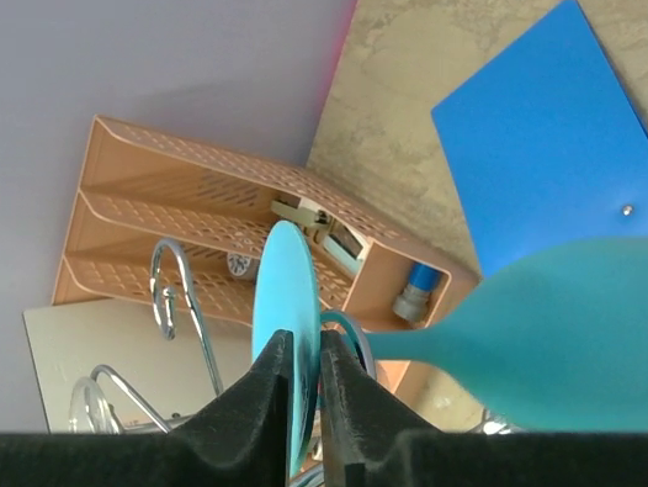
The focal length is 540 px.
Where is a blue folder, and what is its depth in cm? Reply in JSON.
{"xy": [561, 173], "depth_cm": 43.6}
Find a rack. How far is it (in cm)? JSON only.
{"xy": [169, 188], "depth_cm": 61.7}
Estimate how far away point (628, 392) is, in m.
0.18
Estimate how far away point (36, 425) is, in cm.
69.2
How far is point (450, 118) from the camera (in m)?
0.53
